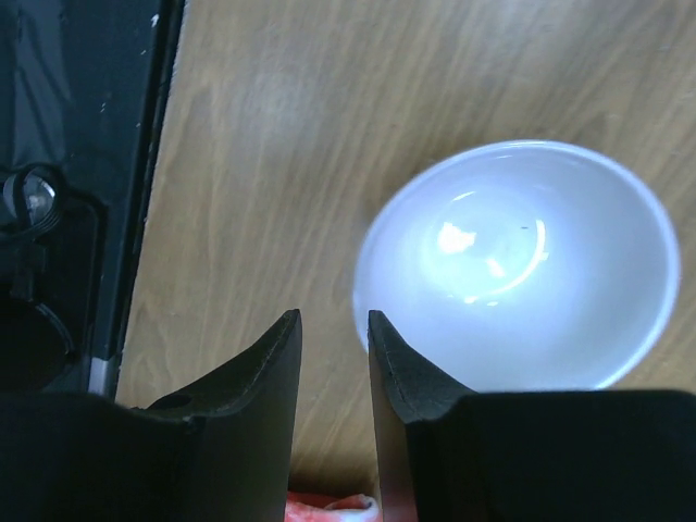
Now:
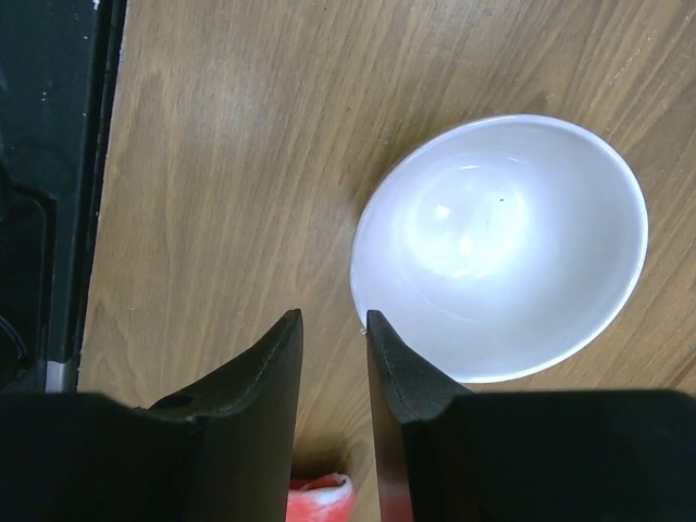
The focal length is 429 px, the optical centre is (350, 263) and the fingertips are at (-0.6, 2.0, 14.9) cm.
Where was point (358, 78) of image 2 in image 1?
[405, 95]
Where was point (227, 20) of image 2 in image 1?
[277, 35]
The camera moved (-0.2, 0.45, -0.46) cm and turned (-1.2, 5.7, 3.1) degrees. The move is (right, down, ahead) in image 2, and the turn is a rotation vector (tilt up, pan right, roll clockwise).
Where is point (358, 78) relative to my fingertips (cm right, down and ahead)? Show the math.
Same point in image 1: (405, 95)
Lens distortion: small
Corrected for the turn = (405, 95) rotated by (1.2, -5.7, -3.1) degrees = (353, 84)
Shift in y = 84 - 78 = 6 px, too small to triangulate
Depth ~ 19.4 cm
Right of the camera = (x - centre x) * depth / focal length = (358 - 350) * 19.4 / 429 = 0.4 cm
Down from the camera = (y - centre y) * depth / focal length = (78 - 263) * 19.4 / 429 = -8.4 cm
Offset = (right, down, depth) - fingertips = (0.4, -8.4, 19.4) - (-0.6, 2.0, 14.9) = (1.0, -10.4, 4.5) cm
Is that point where the fingertips would close? no
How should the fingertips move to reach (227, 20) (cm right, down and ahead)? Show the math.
Same point in image 1: (277, 35)
Lens distortion: small
Corrected for the turn = (277, 35) rotated by (1.2, -5.7, -3.1) degrees = (218, 23)
Shift in x = 218 - 227 = -9 px, too small to triangulate
Depth ~ 18.4 cm
Right of the camera ~ -5.4 cm
Down from the camera ~ -10.6 cm
Offset = (right, down, depth) - fingertips = (-5.4, -10.6, 18.4) - (-0.6, 2.0, 14.9) = (-4.8, -12.6, 3.5) cm
Is that point where the fingertips would close? no
